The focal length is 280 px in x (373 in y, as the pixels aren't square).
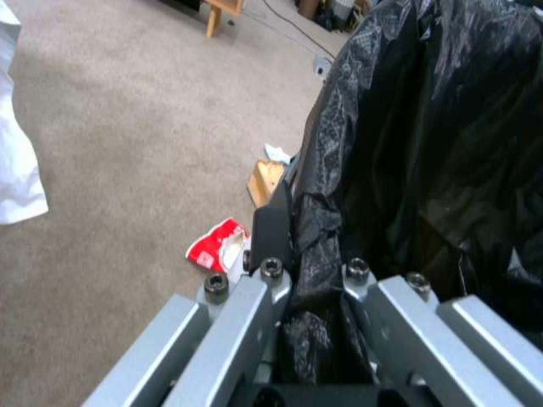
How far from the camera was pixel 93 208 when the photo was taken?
25.20 inches

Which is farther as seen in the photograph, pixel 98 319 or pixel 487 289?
pixel 98 319

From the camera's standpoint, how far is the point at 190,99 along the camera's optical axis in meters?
1.116

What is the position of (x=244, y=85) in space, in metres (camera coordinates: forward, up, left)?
(1.401, 0.444, 0.137)

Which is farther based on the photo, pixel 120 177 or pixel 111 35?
pixel 111 35

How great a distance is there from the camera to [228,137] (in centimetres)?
104.3

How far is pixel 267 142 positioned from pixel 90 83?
0.646 metres

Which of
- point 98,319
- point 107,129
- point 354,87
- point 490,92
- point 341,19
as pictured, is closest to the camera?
point 354,87

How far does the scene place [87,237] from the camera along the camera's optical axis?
0.593m

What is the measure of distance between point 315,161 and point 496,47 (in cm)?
11.8

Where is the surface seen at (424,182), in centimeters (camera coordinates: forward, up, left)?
(19.0, 1.0, -10.6)

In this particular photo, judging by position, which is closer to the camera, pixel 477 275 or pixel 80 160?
pixel 477 275

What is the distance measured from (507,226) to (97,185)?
0.779 metres

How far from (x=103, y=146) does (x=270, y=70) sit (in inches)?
45.20

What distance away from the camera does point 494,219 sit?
0.194m

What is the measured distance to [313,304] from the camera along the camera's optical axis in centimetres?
9.4

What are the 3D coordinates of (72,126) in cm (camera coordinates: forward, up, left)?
(77.6, 16.1, 56.7)

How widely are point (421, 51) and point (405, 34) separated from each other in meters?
0.017

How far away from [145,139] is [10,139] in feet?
1.171

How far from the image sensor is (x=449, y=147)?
180mm

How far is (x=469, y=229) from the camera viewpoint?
19.9 cm

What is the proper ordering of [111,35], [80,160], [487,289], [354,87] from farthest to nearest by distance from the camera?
[111,35] → [80,160] → [487,289] → [354,87]

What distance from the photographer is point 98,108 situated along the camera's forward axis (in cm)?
86.6
